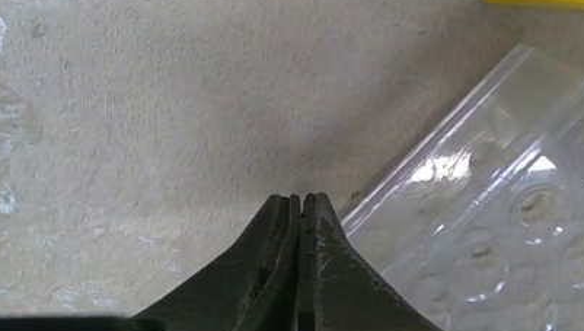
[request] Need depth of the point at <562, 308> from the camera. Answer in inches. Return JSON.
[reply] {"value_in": 7}
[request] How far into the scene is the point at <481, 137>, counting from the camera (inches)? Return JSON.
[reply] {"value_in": 7}
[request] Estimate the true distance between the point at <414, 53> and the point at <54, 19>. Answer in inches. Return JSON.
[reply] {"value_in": 3}
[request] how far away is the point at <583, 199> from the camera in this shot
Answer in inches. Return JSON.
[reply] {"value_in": 7}
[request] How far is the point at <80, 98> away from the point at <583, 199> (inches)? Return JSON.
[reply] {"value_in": 5}
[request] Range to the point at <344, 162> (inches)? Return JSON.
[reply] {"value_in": 7}
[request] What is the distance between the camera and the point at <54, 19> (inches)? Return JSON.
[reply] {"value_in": 6}
